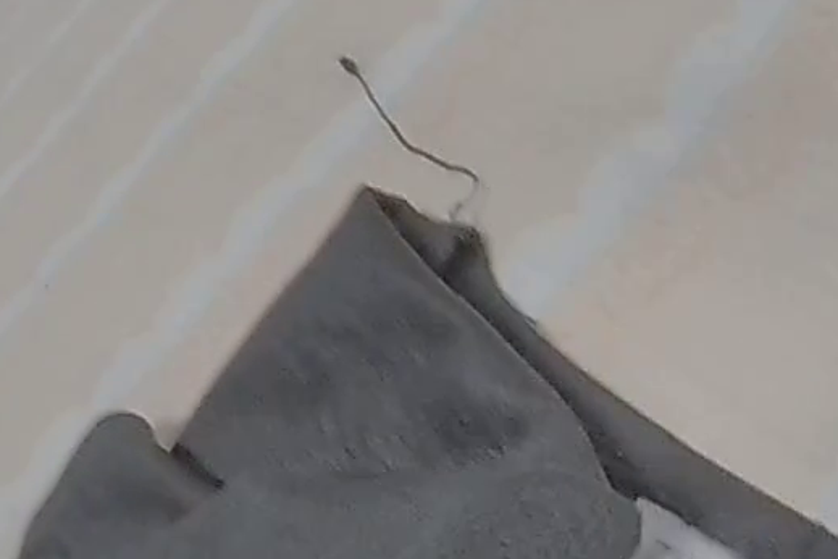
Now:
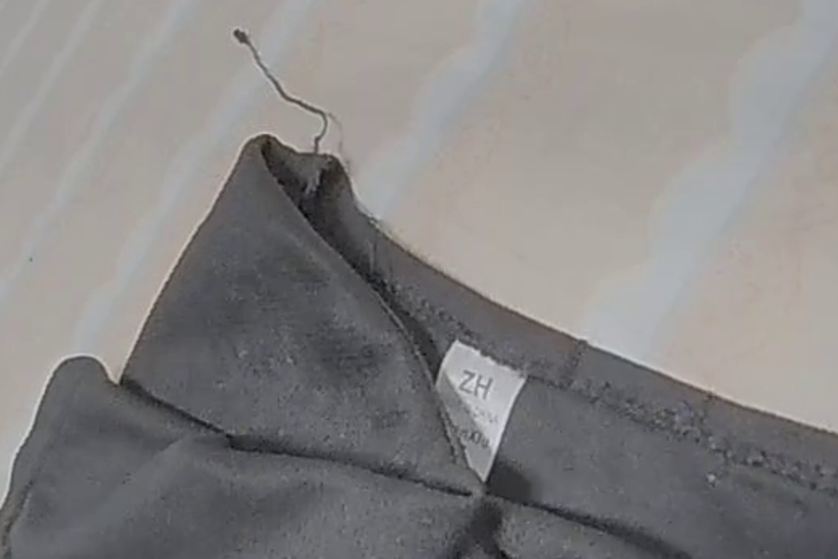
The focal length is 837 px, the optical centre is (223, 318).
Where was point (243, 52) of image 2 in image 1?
[350, 84]
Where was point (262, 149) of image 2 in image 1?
[378, 202]
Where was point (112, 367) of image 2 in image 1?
[163, 432]
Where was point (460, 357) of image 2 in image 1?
[654, 523]
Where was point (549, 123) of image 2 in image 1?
[774, 234]
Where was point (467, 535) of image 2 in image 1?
out of view
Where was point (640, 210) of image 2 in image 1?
out of view
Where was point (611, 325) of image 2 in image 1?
out of view
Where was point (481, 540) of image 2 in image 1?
out of view
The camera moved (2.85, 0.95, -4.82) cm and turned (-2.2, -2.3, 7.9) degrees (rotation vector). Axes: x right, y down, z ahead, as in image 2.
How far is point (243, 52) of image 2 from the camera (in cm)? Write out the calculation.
Same point in image 1: (350, 84)
Lens distortion: small
Without the rotation = (350, 84) rotated by (2.2, 2.3, -7.9) degrees = (350, 30)
Shift in x = 350 − 243 = 107 px
Pixels from centre = 350 − 223 = 127 px
Depth = (focal length × move right − pixels from centre × move ahead) ÷ shift = (837 × 2.85 − 127 × (-4.82)) ÷ 107 = (2385.45 − (-612.14)) ÷ 107 = 2997.59 ÷ 107 = 28.0 cm
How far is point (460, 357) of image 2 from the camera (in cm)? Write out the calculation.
Same point in image 1: (654, 523)
Lens distortion: too large to triangulate
Depth by eye ≈ 17.0 cm
